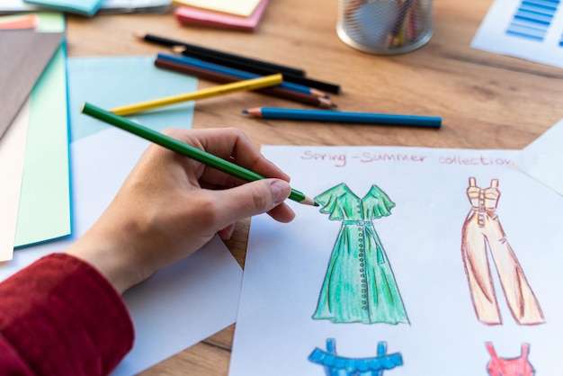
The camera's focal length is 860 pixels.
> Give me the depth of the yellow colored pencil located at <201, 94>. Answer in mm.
752 mm
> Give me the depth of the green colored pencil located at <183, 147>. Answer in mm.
617 mm
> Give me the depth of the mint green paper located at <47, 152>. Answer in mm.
715 mm
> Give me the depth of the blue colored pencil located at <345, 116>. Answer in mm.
730 mm
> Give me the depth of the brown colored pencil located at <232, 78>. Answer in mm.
769 mm
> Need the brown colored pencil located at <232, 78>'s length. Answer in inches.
6.4 in
